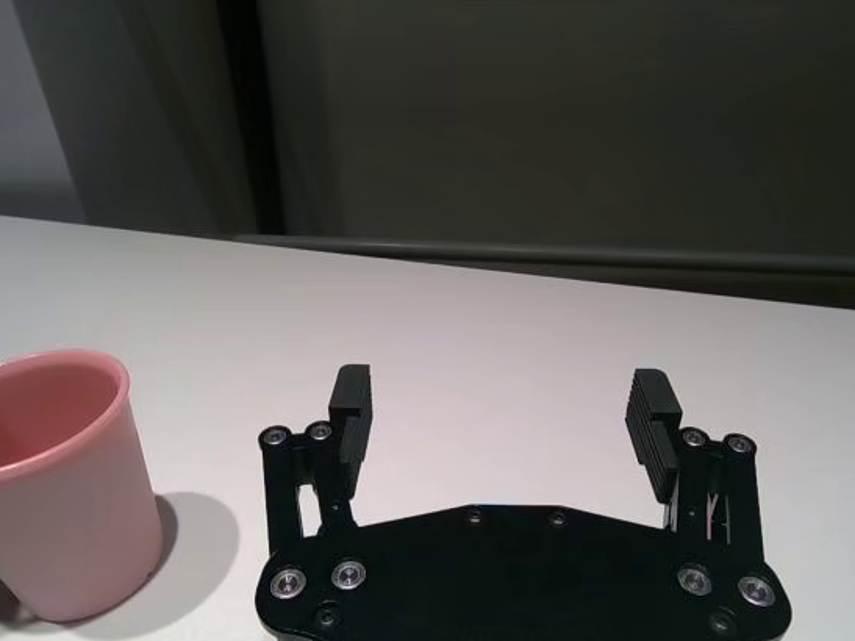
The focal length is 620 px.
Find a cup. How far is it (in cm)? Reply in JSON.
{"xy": [50, 491], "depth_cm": 19.3}
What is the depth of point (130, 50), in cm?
68.1
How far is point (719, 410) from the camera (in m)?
0.329
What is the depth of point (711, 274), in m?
0.811
